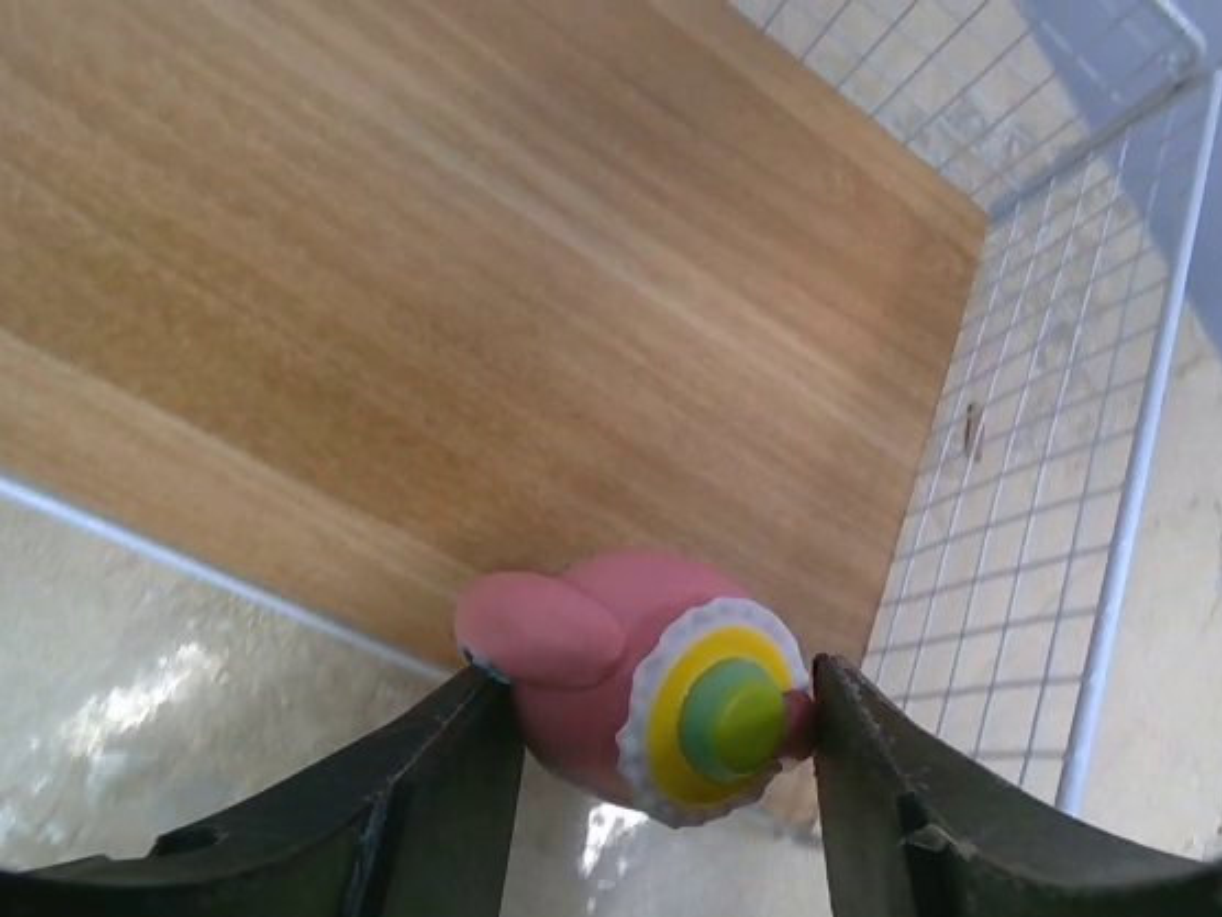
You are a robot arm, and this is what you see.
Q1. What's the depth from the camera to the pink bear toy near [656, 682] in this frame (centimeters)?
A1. 11.6 cm

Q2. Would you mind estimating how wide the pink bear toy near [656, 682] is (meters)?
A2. 0.040 m

